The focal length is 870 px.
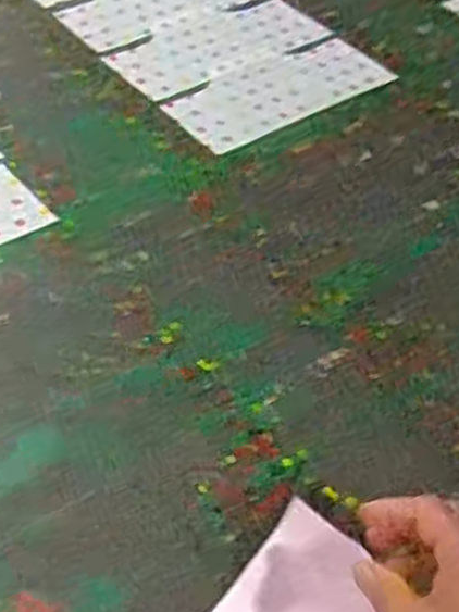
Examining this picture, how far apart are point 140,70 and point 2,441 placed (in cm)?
60.2

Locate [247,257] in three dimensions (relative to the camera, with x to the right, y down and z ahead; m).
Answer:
(0.017, -0.047, 0.883)

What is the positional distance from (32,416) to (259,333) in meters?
0.23

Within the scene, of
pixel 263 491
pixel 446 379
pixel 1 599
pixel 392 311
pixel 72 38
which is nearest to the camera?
pixel 1 599

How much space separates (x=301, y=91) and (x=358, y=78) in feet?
0.26

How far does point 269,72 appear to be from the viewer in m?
1.16

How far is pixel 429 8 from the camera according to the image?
1.38 meters

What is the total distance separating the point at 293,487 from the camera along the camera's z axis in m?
0.68

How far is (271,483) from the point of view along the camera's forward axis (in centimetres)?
68.0

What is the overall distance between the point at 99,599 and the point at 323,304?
372 mm

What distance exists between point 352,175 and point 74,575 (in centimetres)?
61.6

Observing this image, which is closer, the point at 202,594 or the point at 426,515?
the point at 426,515

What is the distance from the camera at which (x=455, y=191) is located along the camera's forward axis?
104.9cm

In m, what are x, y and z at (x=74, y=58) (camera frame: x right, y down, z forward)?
(-0.195, -0.305, 1.121)

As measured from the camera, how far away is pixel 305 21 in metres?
1.27

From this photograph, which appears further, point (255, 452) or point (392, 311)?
point (392, 311)

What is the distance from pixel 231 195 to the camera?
3.114ft

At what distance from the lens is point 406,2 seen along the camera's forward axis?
1.41 metres

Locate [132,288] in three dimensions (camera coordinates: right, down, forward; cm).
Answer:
(-9.4, -1.6, 83.6)

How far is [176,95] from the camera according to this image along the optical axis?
1083 mm

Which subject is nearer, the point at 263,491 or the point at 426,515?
the point at 426,515

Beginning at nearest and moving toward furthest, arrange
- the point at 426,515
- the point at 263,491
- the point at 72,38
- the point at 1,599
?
the point at 426,515
the point at 1,599
the point at 263,491
the point at 72,38

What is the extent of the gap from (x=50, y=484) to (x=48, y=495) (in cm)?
1.0
